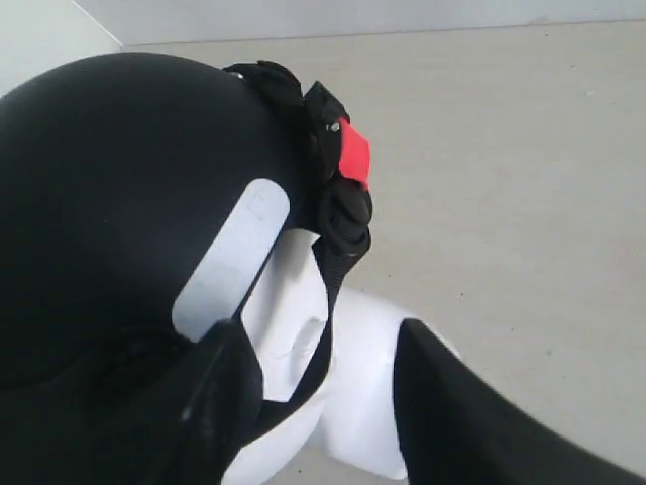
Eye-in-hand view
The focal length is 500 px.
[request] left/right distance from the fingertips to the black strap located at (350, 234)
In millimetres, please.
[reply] right: 14mm
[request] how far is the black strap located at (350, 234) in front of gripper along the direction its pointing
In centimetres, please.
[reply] ~9.1cm
